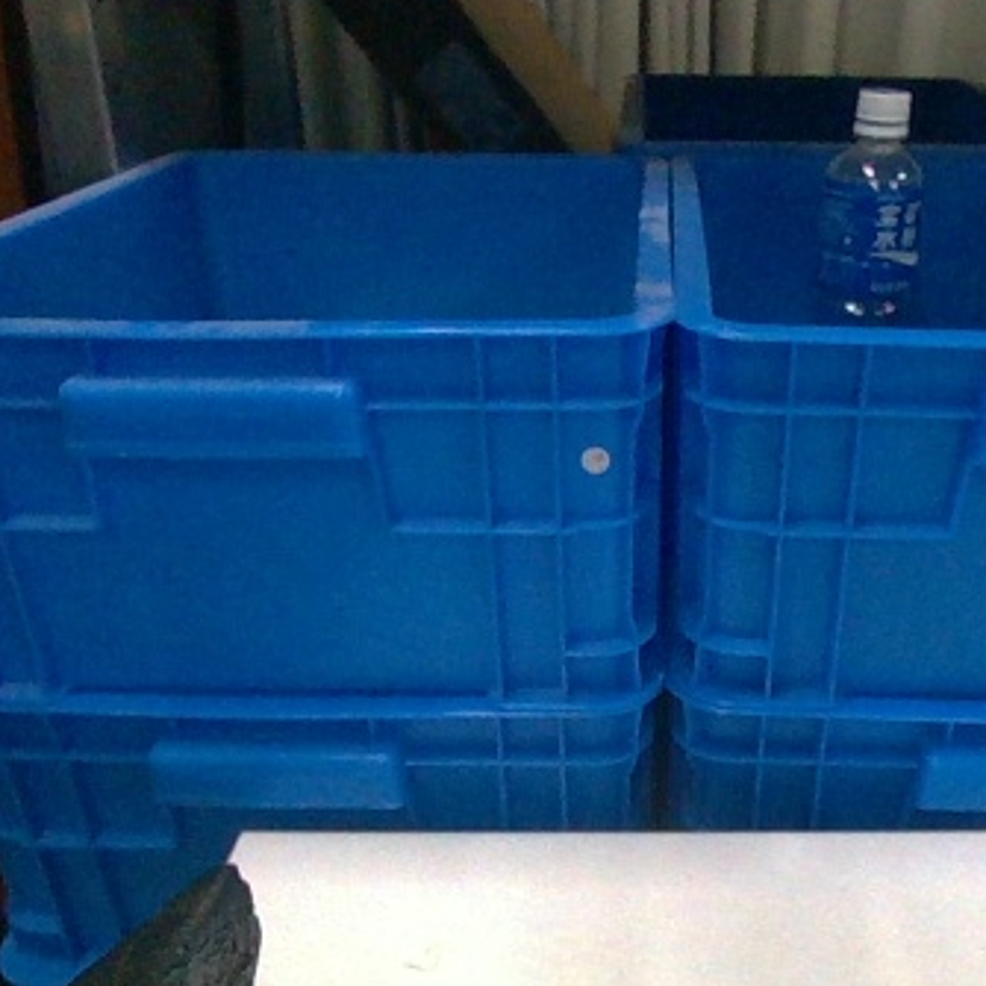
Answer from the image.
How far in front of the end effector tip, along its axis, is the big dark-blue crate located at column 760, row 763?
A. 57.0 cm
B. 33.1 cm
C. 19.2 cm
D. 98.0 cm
B
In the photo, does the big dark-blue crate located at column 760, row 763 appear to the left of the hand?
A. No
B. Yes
A
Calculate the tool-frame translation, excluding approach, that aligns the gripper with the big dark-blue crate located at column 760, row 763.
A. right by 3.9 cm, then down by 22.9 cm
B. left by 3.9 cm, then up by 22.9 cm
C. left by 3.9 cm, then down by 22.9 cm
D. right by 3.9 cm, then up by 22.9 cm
A
